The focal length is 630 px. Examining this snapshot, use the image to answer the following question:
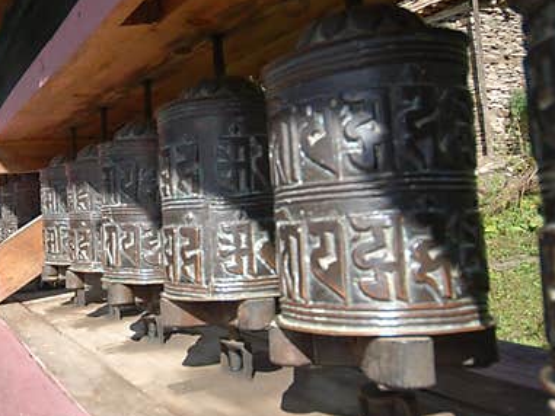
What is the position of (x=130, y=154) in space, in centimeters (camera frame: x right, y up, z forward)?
(-60, 21, 248)

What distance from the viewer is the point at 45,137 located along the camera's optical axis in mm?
3741

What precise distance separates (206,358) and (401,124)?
1522 mm

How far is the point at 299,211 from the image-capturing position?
1.37 metres

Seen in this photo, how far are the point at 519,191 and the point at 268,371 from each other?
890cm

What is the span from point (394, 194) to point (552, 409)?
0.55 meters

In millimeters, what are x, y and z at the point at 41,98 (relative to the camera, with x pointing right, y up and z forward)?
(-1000, 467, 2546)

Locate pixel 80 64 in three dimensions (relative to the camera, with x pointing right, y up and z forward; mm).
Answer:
(-669, 486, 2068)

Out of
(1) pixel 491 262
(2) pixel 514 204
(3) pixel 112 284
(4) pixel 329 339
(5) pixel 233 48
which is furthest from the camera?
(2) pixel 514 204

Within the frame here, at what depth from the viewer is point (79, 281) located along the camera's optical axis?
3358 millimetres

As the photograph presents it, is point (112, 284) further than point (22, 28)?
No

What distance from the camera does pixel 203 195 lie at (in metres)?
1.82

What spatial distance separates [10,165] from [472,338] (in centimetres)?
335

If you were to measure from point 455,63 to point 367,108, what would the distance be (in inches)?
9.2

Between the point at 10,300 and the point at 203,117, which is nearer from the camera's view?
the point at 203,117

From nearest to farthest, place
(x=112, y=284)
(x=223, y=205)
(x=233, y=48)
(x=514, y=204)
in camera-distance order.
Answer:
(x=223, y=205)
(x=233, y=48)
(x=112, y=284)
(x=514, y=204)

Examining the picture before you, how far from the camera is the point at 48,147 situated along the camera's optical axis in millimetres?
3881

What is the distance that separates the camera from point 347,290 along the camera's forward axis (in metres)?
1.29

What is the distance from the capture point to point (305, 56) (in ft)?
4.42

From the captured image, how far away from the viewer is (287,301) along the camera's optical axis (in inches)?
54.8

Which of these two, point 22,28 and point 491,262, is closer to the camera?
point 22,28

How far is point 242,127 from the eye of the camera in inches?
72.7

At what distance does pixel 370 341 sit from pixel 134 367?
4.62 feet
